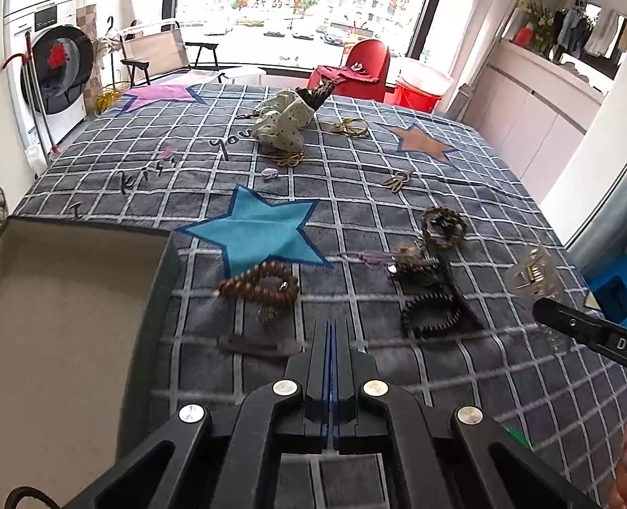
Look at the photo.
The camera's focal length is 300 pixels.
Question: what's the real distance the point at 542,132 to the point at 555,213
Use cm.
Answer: 52.6 cm

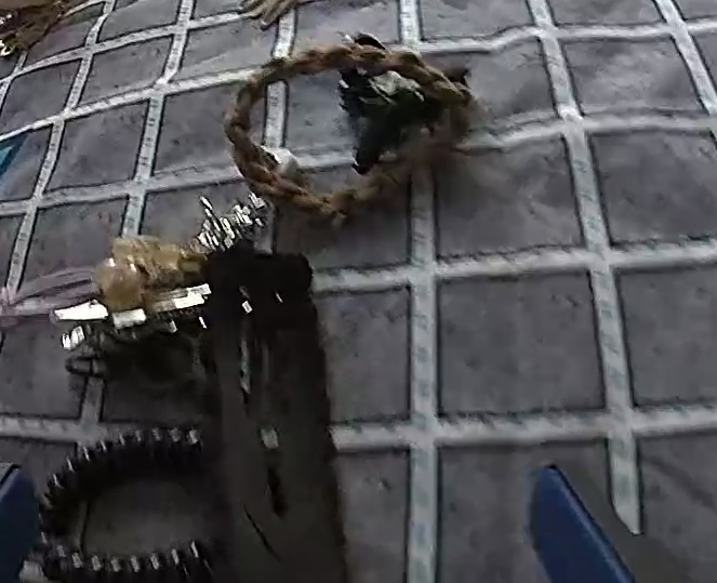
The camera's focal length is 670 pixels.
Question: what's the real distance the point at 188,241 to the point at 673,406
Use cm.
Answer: 13.2 cm

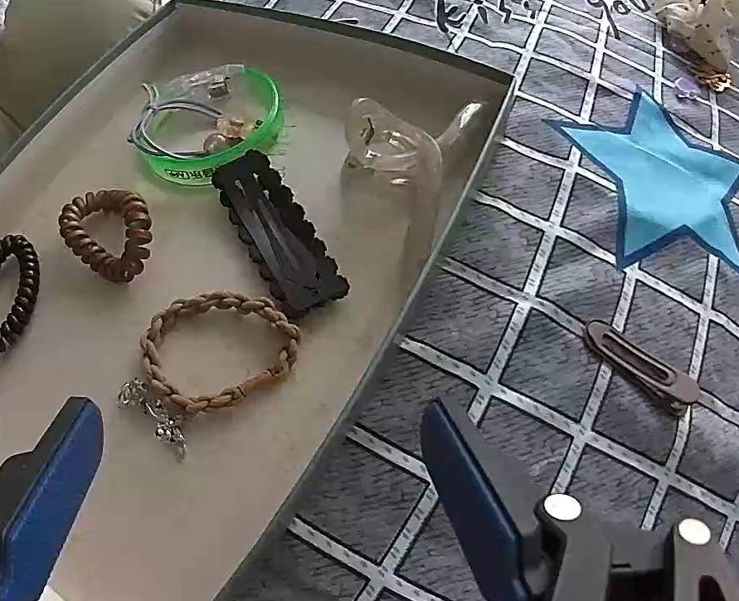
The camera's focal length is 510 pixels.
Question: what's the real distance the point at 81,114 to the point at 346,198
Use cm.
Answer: 15.7 cm

